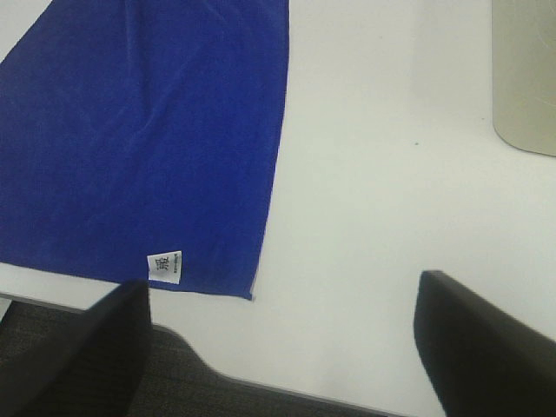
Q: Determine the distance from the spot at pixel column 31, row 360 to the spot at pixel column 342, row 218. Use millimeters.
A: 323
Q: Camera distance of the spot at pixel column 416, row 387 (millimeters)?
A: 311
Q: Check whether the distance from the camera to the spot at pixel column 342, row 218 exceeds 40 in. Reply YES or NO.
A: NO
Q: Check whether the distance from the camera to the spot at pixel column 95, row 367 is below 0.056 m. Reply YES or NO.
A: NO
